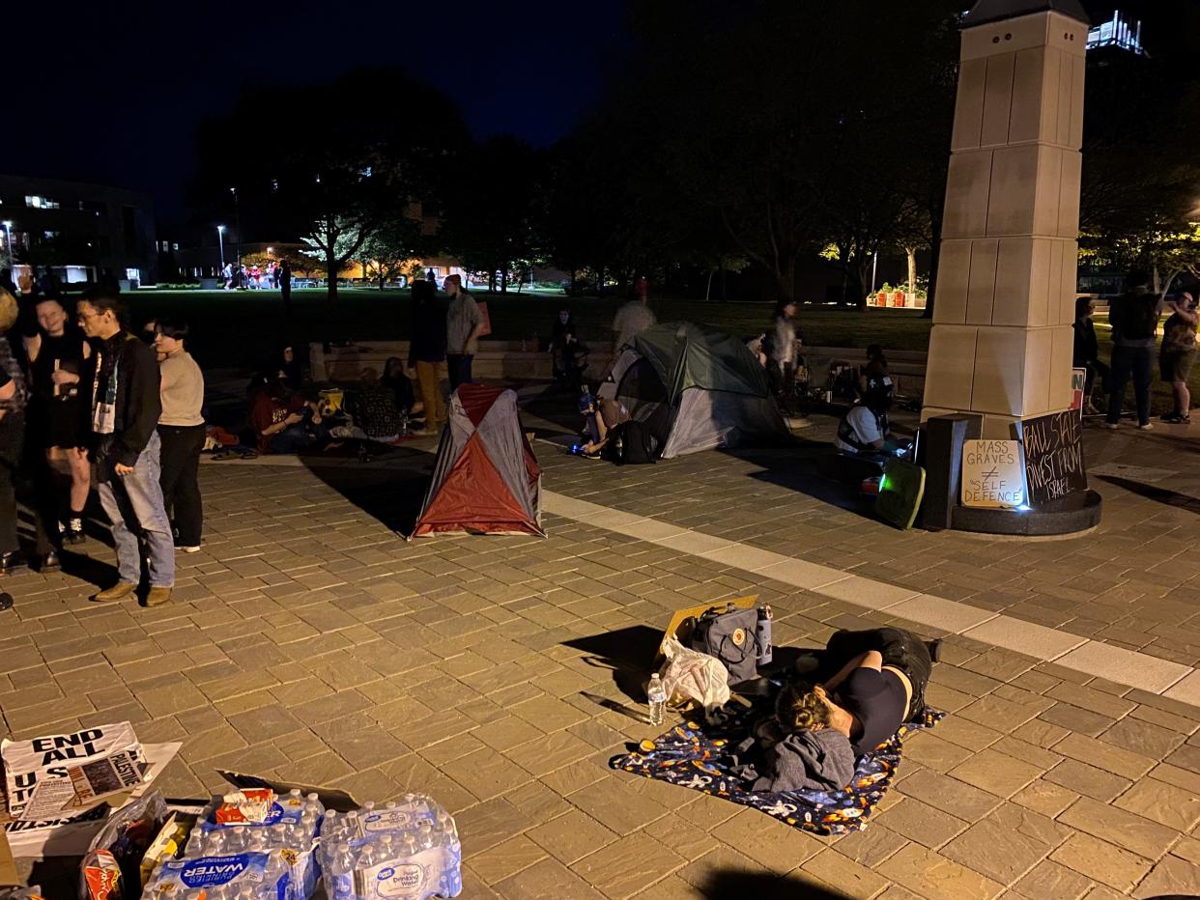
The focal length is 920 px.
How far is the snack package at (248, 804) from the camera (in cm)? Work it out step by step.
Edges: (214, 809), (273, 806)
Real size ≈ 20.7 cm
Apparent size = √((273 - 214)² + (809 - 806)²) = 59 px
Depth = focal length · real size / apparent size = 920 · 20.7 / 59 = 322.8 cm
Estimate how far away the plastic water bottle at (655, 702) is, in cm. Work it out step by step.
Edges: (654, 672), (659, 725)
Real size ≈ 26.6 cm
Apparent size = √((659 - 654)² + (725 - 672)²) = 53 px
Depth = focal length · real size / apparent size = 920 · 26.6 / 53 = 461.7 cm
